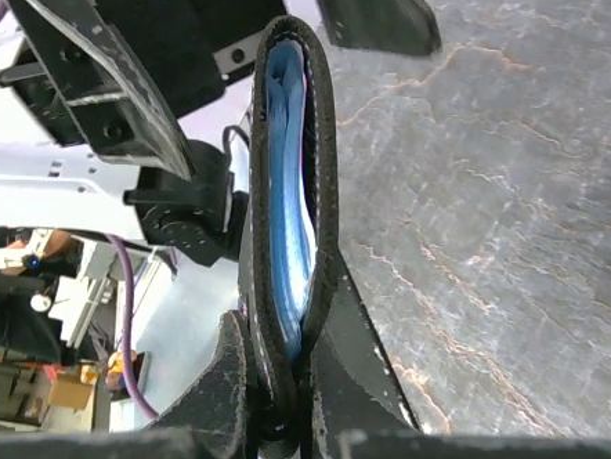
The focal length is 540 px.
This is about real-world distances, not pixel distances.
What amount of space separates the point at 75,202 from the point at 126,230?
0.044 m

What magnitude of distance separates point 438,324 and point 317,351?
0.735 ft

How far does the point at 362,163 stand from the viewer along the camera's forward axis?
454mm

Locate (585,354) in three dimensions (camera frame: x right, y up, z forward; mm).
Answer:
(123, -55, 238)

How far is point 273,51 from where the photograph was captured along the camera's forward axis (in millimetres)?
125

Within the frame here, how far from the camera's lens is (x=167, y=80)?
220 millimetres

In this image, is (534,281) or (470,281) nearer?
(534,281)

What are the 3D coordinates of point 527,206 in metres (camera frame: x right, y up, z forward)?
(0.118, 0.012, 0.293)

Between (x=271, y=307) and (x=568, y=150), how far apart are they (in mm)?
235

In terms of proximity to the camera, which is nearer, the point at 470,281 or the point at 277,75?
the point at 277,75

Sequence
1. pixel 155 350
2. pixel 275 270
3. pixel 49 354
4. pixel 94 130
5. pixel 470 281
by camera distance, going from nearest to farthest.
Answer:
pixel 275 270 → pixel 94 130 → pixel 470 281 → pixel 155 350 → pixel 49 354

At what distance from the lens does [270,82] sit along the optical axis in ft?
0.407

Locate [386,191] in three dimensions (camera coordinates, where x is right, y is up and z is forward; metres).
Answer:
(0.060, 0.028, 0.412)

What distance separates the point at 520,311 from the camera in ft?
0.902

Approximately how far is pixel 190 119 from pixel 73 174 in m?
0.354

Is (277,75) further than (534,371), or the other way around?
(534,371)

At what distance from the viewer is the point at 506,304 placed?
0.283m

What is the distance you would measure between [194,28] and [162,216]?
0.731 feet

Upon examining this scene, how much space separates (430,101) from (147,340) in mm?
621

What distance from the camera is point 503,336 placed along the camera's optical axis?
0.912 ft

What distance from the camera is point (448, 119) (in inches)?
14.79

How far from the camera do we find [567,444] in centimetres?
3.3

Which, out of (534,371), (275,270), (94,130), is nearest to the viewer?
(275,270)
